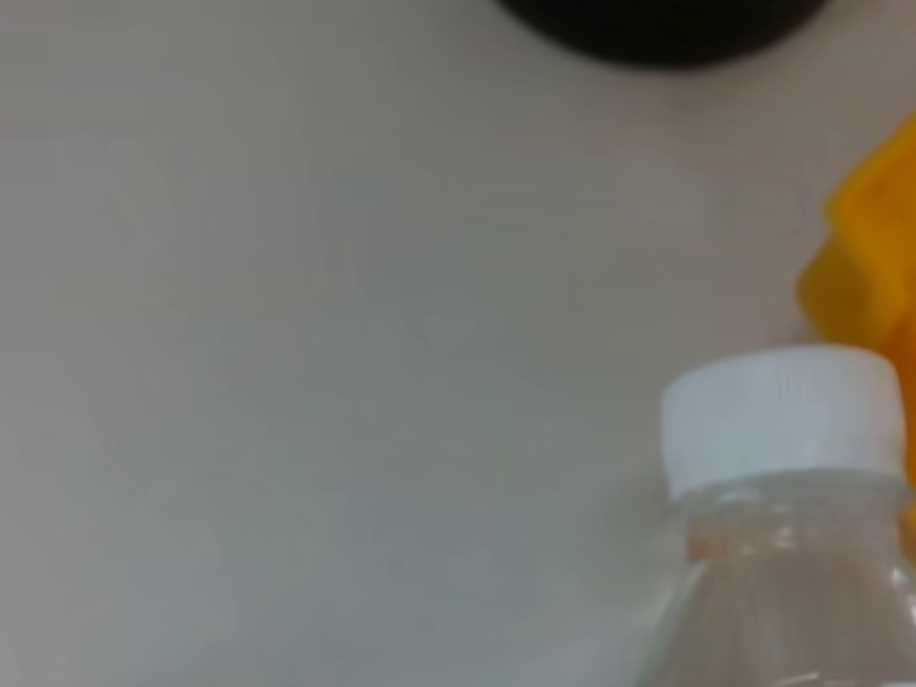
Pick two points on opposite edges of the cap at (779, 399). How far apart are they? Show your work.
Real span ≈ 1.6 cm
Edge pixels: (775, 351), (787, 470)
Span in pixels = √((787 − 775)² + (470 − 351)²) = 120 px
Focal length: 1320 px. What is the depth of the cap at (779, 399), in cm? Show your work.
Depth = focal length × real span ÷ span in pixels = 1320 × 1.6 ÷ 120 = 17.6 cm
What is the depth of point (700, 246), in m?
0.23
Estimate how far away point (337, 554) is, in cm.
21.6
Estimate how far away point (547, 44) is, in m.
0.24
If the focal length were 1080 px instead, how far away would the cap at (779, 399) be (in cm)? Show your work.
Depth = focal length × real span ÷ span in pixels = 1080 × 1.6 ÷ 120 = 14.4 cm
